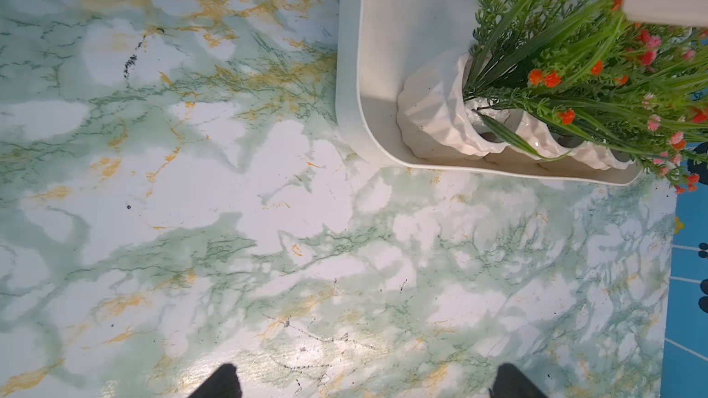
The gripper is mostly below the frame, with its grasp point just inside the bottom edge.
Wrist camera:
L/R offset to the potted gypsophila seen at <646, 80> from the tips? Say it as you would aloud.

nineteen centimetres to the right

What is the current distance between the fingertips and the ribbed white pot seen at <442, 128>? Say it as you would aloud.

twenty centimetres

Give the up/down error between the gripper's forward axis and the potted gypsophila seen at <646, 80>, measured in the wrist camera view. Say it as you would aloud.

seven centimetres up

